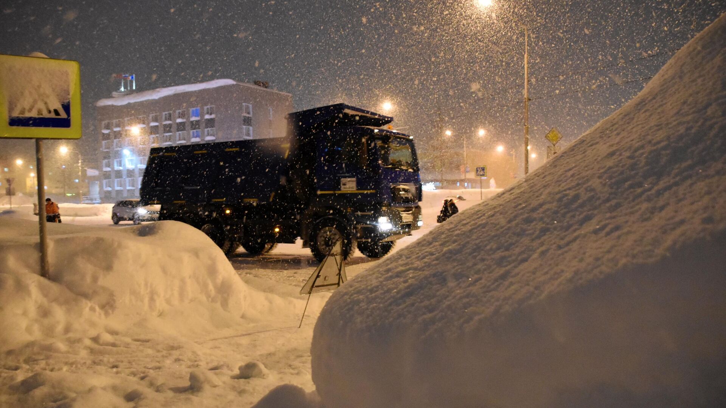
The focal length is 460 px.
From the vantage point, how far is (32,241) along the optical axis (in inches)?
205

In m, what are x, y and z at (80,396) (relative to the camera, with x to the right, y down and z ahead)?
(-2.04, 1.39, 3.35)

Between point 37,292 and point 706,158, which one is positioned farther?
point 37,292

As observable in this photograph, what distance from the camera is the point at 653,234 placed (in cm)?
170

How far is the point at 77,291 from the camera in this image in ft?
16.1

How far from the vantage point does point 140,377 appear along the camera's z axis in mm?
3879

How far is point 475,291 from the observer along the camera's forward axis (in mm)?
2010

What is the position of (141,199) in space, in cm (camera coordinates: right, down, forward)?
(-665, -14, 1395)

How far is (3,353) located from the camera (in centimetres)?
409

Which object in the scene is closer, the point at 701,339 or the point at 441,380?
the point at 701,339

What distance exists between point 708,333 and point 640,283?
0.23 m

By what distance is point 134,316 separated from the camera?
5.15m

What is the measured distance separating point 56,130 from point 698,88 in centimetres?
602

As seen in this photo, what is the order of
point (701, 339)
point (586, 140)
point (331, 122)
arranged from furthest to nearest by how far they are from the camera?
point (331, 122), point (586, 140), point (701, 339)

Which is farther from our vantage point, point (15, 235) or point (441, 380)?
point (15, 235)

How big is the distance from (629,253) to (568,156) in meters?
1.17

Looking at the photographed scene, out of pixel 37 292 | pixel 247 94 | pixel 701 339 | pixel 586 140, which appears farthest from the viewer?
pixel 247 94

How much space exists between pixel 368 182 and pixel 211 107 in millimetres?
54565

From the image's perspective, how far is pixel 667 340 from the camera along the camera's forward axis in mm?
1503

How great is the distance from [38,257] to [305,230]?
6780 mm

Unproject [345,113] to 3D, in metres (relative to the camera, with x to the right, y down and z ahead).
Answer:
(-0.42, -2.14, 10.98)

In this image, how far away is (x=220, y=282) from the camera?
6.12 metres

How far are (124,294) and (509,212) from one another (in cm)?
444
